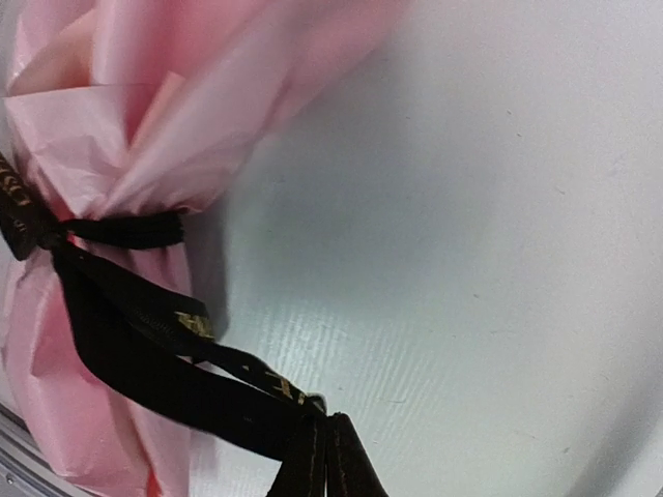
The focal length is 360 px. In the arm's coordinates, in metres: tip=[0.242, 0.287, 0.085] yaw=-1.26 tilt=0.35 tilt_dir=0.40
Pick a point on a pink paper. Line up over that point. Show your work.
Pink paper: at (99, 80)
Where the gripper would land: (334, 326)
Gap right in the picture ~ -0.085 m
Gap up in the picture ~ 0.112 m
Picture right, in the arm's axes = (cos(yaw), sin(yaw)) = (cos(-1.26), sin(-1.26)) = (0.306, -0.952)
Picture up, in the arm's axes = (-sin(yaw), cos(yaw)) = (0.952, 0.306)
Move = gap right * picture right + gap up * picture up = -0.085 * (0.306, -0.952) + 0.112 * (0.952, 0.306) = (0.081, 0.115) m
Target = tip + move = (0.242, 0.287) + (0.081, 0.115) = (0.323, 0.402) m
Distance to move = sqrt(0.081**2 + 0.115**2) = 0.141 m
Lined up before the move (within 0.02 m)? 0.141 >= 0.02, so no
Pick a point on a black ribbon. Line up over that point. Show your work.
Black ribbon: at (137, 330)
Where the gripper would land: (334, 326)
Gap right in the picture ~ -0.061 m
Gap up in the picture ~ 0.025 m
Picture right, in the arm's axes = (cos(yaw), sin(yaw)) = (cos(-1.26), sin(-1.26)) = (0.306, -0.952)
Picture up, in the arm's axes = (-sin(yaw), cos(yaw)) = (0.952, 0.306)
Move = gap right * picture right + gap up * picture up = -0.061 * (0.306, -0.952) + 0.025 * (0.952, 0.306) = (0.005, 0.066) m
Target = tip + move = (0.242, 0.287) + (0.005, 0.066) = (0.247, 0.353) m
Distance to move = sqrt(0.005**2 + 0.066**2) = 0.066 m
Lined up before the move (within 0.02 m)? 0.066 >= 0.02, so no
